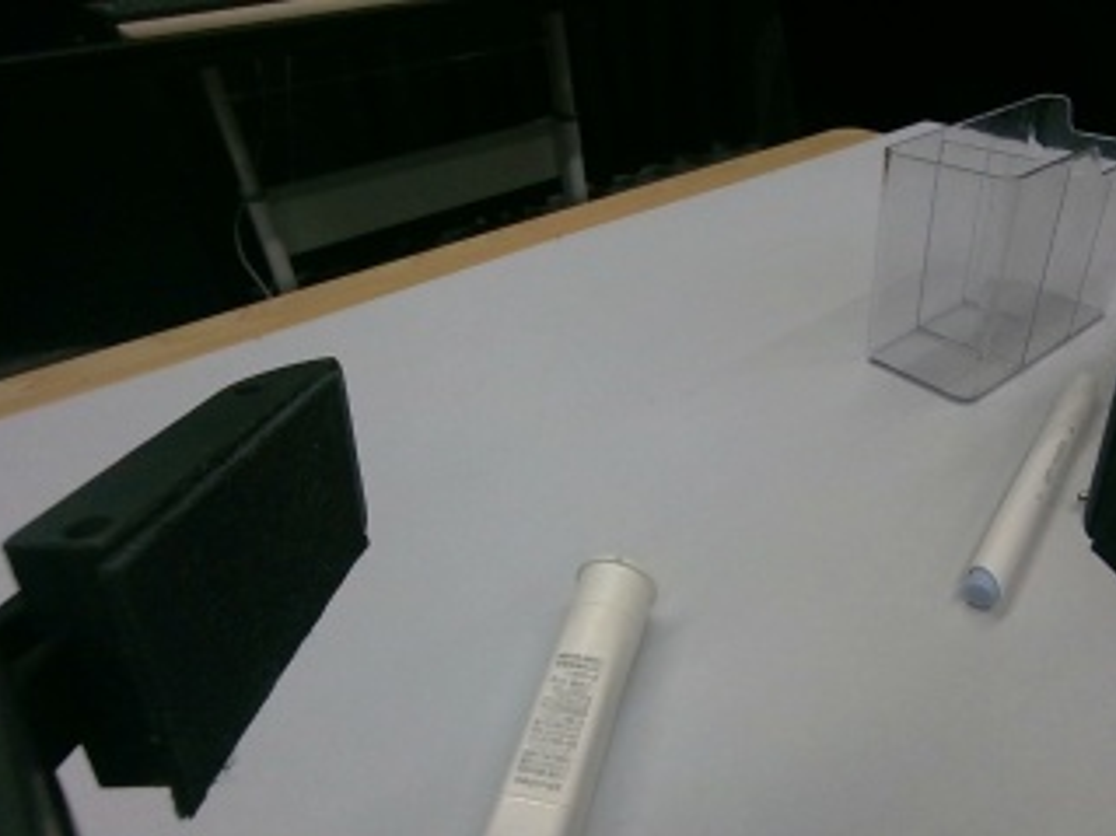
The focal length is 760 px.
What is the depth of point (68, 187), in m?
1.50
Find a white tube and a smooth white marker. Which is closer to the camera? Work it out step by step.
White tube: at (540, 809), depth ≈ 18.3 cm
Smooth white marker: at (998, 554), depth ≈ 24.9 cm
Depths: 18.3 < 24.9
Closer: white tube
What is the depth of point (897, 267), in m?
0.34
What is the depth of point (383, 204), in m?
1.78
